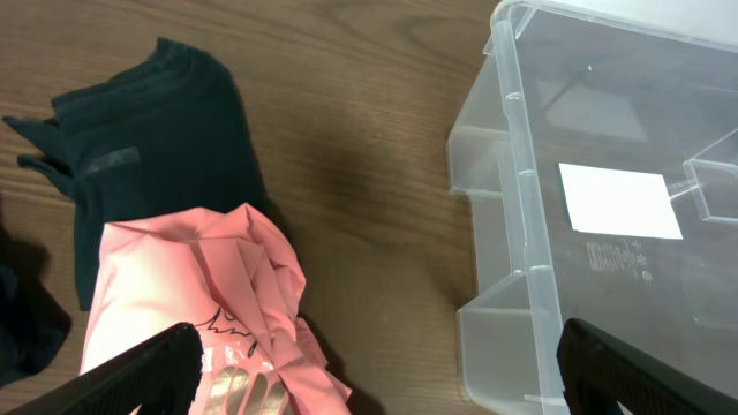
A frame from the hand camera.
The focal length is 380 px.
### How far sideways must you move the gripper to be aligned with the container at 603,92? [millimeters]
197 mm right, roughly.

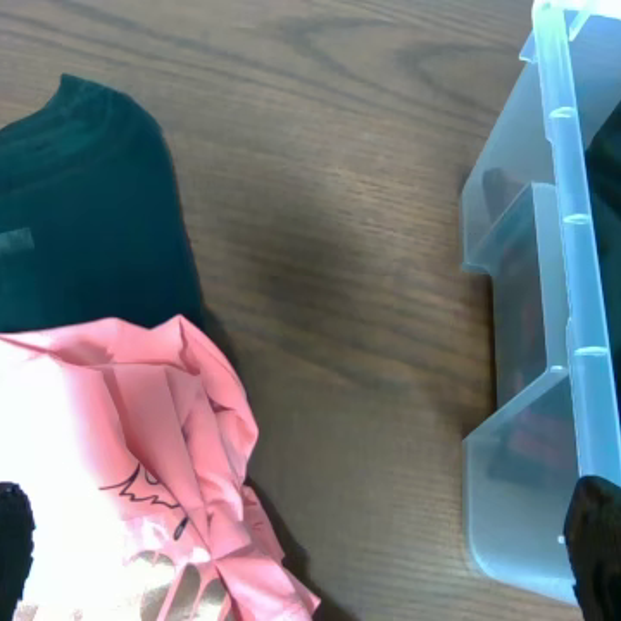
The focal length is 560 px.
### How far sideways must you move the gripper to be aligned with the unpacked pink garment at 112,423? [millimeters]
66 mm left, roughly.

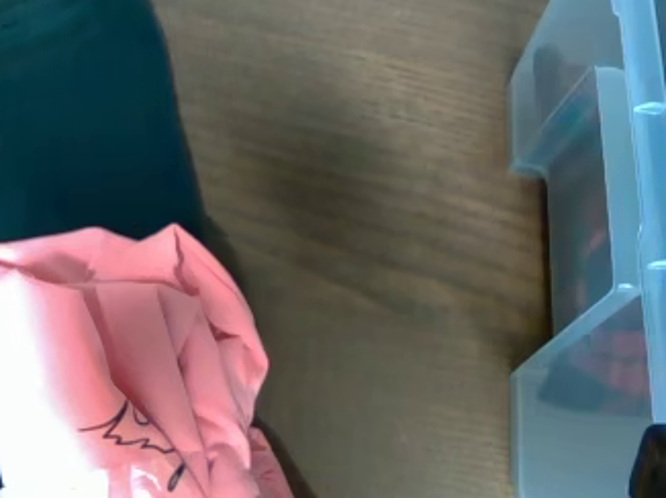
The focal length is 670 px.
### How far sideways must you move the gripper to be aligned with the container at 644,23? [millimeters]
100 mm right, roughly.

